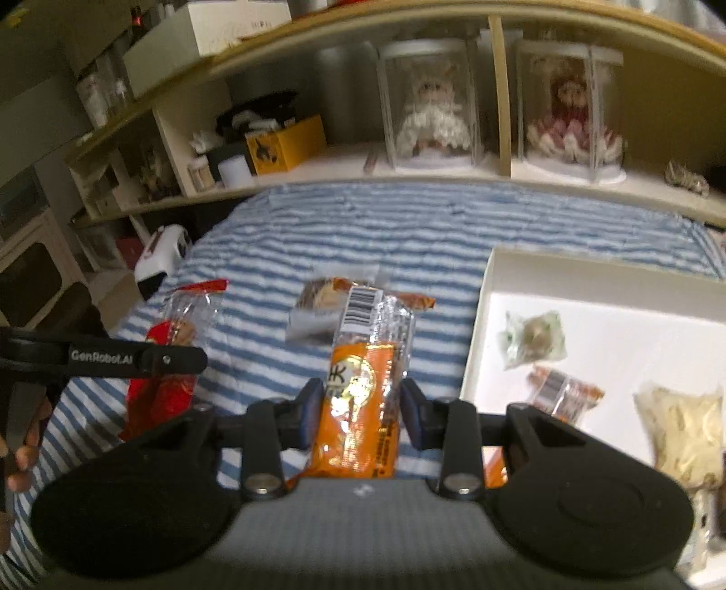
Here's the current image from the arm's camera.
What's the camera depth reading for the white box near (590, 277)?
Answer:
It's about 10.4 inches away.
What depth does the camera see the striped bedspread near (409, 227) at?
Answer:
Around 16.0 inches.
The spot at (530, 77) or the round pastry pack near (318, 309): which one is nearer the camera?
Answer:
The round pastry pack near (318, 309) is in front.
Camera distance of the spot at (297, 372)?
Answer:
The camera is 11.5 inches from the spot at (297, 372).
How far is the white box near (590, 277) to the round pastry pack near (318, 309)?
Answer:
My estimate is 10.2 inches.
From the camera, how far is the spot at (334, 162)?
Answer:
Depth: 25.2 inches.
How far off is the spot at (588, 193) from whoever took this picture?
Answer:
The depth is 15.9 inches.
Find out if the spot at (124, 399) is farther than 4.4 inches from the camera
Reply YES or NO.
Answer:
YES
